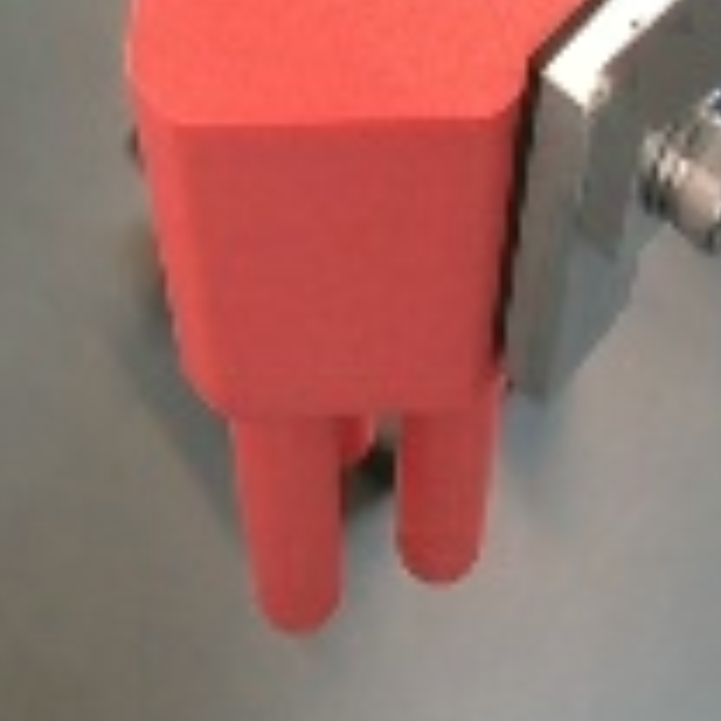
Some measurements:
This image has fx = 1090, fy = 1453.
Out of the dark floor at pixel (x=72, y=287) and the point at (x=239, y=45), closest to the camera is the point at (x=239, y=45).
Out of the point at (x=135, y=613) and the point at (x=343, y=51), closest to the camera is the point at (x=343, y=51).
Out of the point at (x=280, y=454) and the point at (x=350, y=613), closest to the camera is the point at (x=280, y=454).
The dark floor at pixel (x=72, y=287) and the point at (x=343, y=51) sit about 28 centimeters from each other.
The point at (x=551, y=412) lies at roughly 36 centimeters from the camera.
